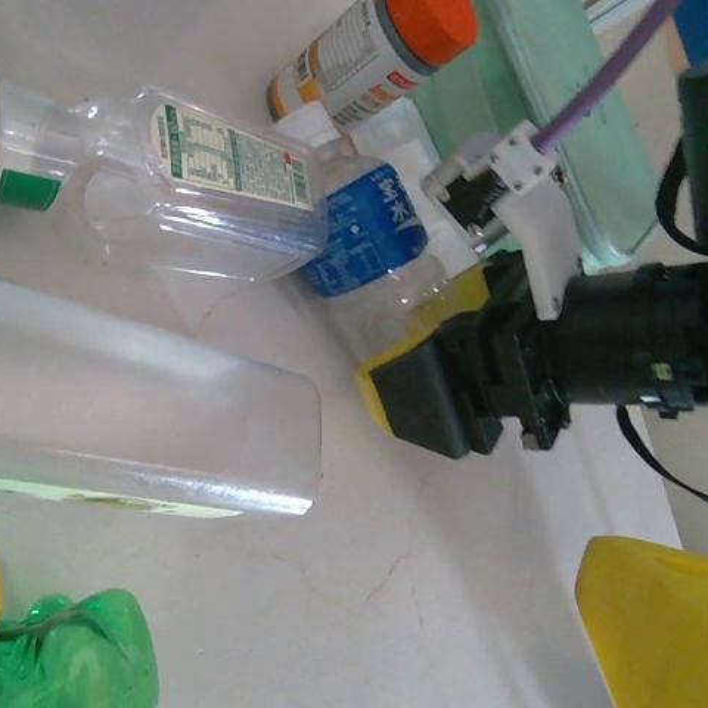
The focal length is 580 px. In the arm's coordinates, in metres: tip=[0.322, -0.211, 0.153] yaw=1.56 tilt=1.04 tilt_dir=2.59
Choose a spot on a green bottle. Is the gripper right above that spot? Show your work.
Green bottle: at (71, 655)
Spot straight below the gripper: (12, 579)
Error right in the image ≈ 0.004 m
Error up in the image ≈ -0.020 m
Image right, in the arm's axes = (cos(yaw), sin(yaw)) = (cos(1.56), sin(1.56)) = (0.011, 1.000)
Image up, in the arm's axes = (-sin(yaw), cos(yaw)) = (-1.000, 0.011)
Move = error right × image right + error up × image up = 0.004 × (0.011, 1.000) + (-0.020) × (-1.000, 0.011) = (0.020, 0.004) m
New position = tip + move = (0.322, -0.211) + (0.020, 0.004) = (0.342, -0.207) m
Length of the move = √(0.020² + 0.004²) = 0.02040 m
Lined up (within 0.02 m)? 0.02040 ≥ 0.02, so no
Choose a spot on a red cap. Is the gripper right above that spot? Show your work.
Red cap: at (434, 25)
Spot straight below the gripper: (12, 579)
Error right in the image ≈ 0.111 m
Error up in the image ≈ 0.234 m
Image right, in the arm's axes = (cos(yaw), sin(yaw)) = (cos(1.56), sin(1.56)) = (0.011, 1.000)
Image up, in the arm's axes = (-sin(yaw), cos(yaw)) = (-1.000, 0.011)
Move = error right × image right + error up × image up = 0.111 × (0.011, 1.000) + 0.234 × (-1.000, 0.011) = (-0.233, 0.114) m
New position = tip + move = (0.322, -0.211) + (-0.233, 0.114) = (0.089, -0.097) m
Length of the move = √((-0.233)² + 0.114²) = 0.259 m
Lined up (within 0.02 m)? 0.259 ≥ 0.02, so no
